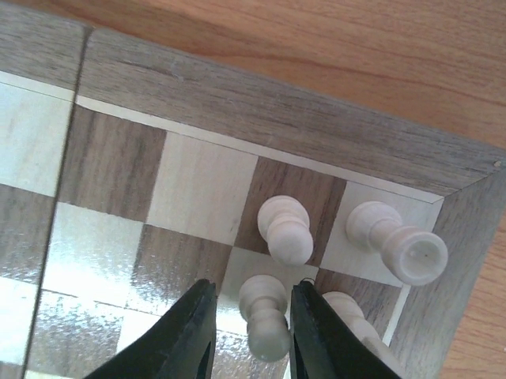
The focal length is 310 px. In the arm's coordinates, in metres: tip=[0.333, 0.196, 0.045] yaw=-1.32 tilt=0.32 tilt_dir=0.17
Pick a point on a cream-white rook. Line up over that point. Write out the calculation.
Cream-white rook: pixel (413, 253)
Spot straight below the gripper: (256, 298)
Gap right in the picture ≈ 0.036 m
Gap up in the picture ≈ 0.022 m
Picture right, in the arm's axes = (cos(yaw), sin(yaw)) = (cos(-1.32), sin(-1.32)) = (0.248, -0.969)
Picture up, in the arm's axes = (-sin(yaw), cos(yaw)) = (0.969, 0.248)
Move = gap right · picture right + gap up · picture up = 0.036 · (0.248, -0.969) + 0.022 · (0.969, 0.248) = (0.030, -0.029) m
Target = tip + move = (0.333, 0.196) + (0.030, -0.029) = (0.363, 0.167) m
Length of the move = √(0.030² + (-0.029)²) = 0.042 m
Already lined up (within 0.02 m)? 0.042 ≥ 0.02, so no
